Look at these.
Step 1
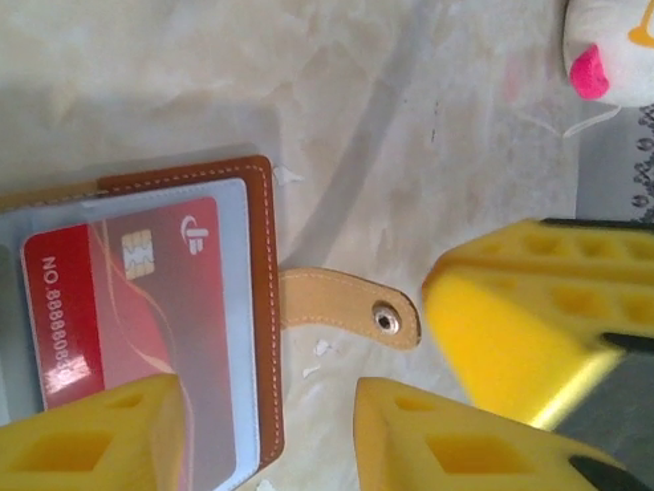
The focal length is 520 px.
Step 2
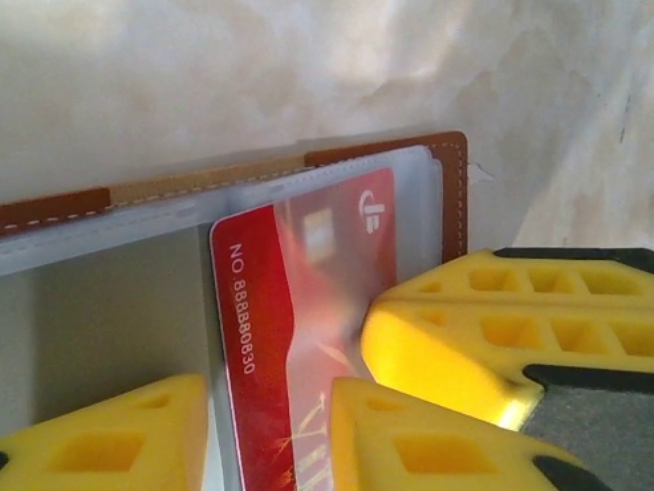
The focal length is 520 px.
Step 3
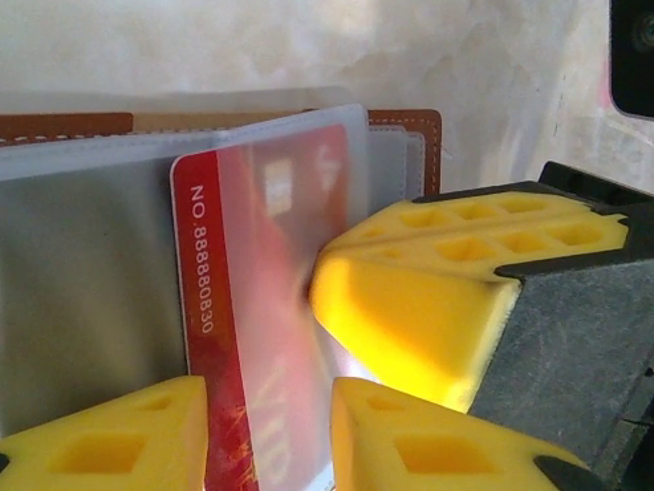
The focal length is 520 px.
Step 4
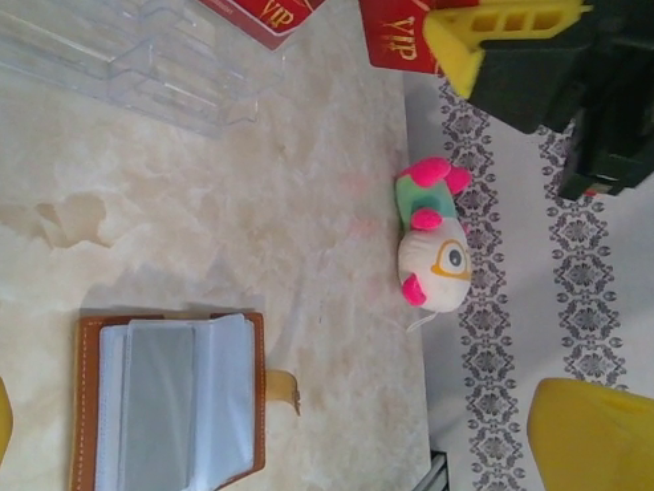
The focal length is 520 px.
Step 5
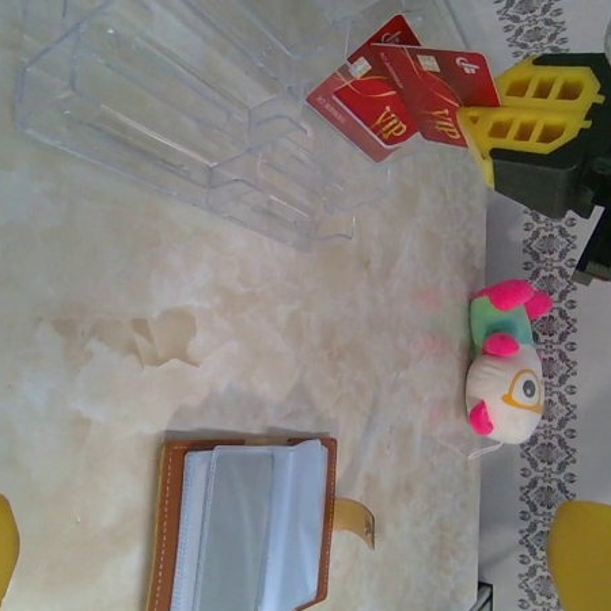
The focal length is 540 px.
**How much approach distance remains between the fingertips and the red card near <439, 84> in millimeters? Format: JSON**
{"answer_mm": 200}

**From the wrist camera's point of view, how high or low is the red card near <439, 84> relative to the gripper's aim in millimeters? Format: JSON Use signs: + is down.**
{"down_mm": -66}

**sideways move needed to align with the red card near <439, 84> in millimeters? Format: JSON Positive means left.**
{"left_mm": -72}

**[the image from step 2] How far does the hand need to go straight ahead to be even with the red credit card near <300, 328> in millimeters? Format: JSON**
{"answer_mm": 18}

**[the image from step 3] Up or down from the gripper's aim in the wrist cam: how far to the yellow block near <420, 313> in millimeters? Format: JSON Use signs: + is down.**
{"down_mm": -11}

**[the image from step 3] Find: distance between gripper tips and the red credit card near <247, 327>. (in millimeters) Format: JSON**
{"answer_mm": 16}

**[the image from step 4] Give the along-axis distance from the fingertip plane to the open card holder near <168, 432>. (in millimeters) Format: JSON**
{"answer_mm": 123}

